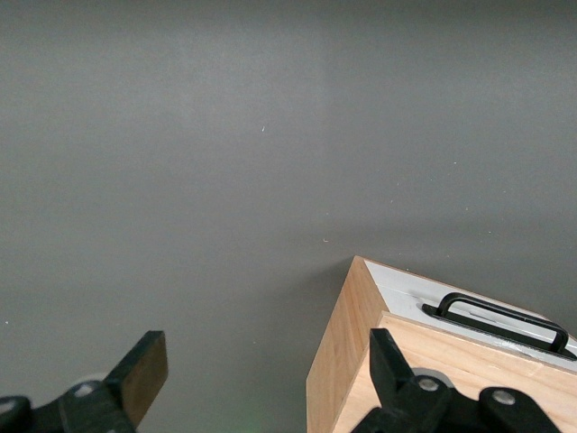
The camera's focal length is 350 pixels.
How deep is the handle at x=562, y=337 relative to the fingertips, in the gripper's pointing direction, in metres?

0.261 metres.

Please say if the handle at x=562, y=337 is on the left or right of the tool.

Right, no doubt.

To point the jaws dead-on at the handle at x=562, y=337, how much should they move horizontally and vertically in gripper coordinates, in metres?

It's 0.349 metres right and 0.108 metres down in the gripper's frame.

